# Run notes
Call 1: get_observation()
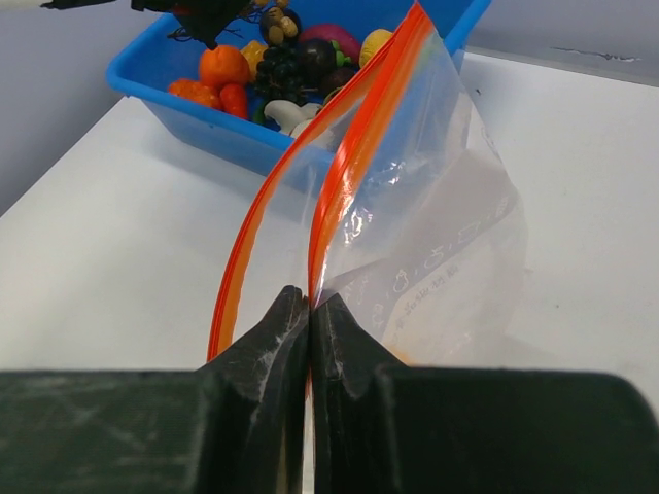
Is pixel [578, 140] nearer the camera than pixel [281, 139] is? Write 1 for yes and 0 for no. 0
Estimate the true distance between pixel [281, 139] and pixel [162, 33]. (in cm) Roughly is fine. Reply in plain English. Straight-line distance, pixel [281, 139] to pixel [162, 33]: 31 cm.
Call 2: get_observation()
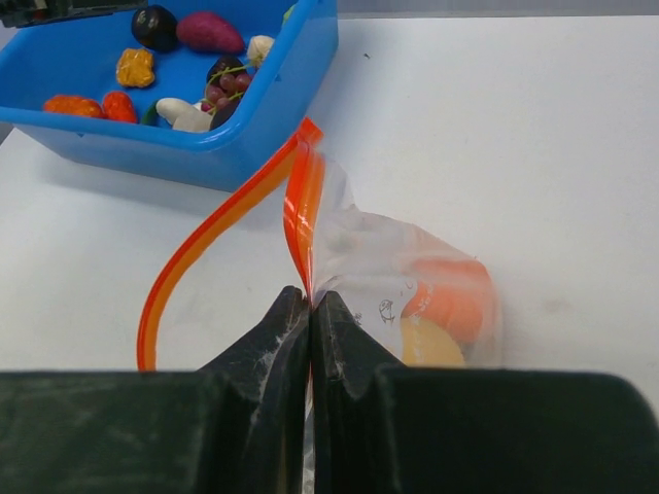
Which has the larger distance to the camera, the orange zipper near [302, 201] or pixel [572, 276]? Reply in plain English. Of the orange zipper near [302, 201] and pixel [572, 276], the one farther from the camera is pixel [572, 276].
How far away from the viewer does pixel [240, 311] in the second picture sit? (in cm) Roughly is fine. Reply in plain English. The distance from the camera to pixel [240, 311] in the second picture comes out to 42 cm.
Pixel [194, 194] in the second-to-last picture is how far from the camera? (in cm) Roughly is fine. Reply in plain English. The estimated depth of pixel [194, 194] in the second-to-last picture from the camera is 58 cm.
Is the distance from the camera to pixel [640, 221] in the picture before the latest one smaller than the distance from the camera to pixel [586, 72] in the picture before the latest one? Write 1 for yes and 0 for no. 1
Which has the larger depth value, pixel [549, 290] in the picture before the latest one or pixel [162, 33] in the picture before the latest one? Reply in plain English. Of pixel [549, 290] in the picture before the latest one and pixel [162, 33] in the picture before the latest one, the one sitting further away is pixel [162, 33] in the picture before the latest one.
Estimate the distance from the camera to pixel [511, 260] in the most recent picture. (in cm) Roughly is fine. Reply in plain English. The distance from the camera to pixel [511, 260] in the most recent picture comes out to 38 cm.
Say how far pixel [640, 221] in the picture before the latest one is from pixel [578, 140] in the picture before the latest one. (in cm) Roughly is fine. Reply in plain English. Pixel [640, 221] in the picture before the latest one and pixel [578, 140] in the picture before the latest one are 12 cm apart.
